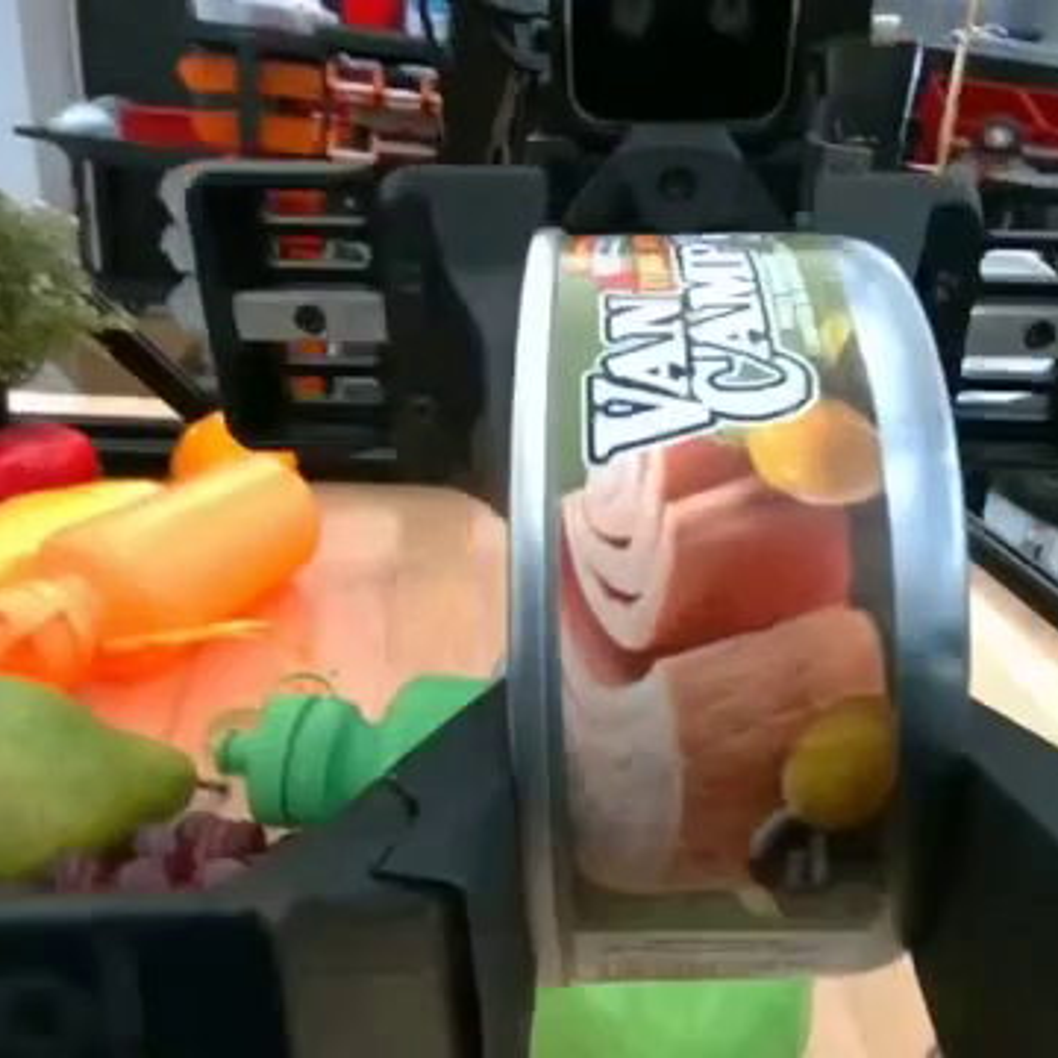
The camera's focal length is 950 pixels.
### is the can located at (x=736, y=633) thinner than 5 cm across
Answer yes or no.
yes

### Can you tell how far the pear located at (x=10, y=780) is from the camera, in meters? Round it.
The depth is 0.28 m.

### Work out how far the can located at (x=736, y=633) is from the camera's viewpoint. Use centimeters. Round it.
Approximately 8 cm.

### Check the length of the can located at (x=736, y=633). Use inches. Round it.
3 in or so.

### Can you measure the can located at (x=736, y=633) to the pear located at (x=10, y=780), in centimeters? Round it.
My estimate is 28 cm.

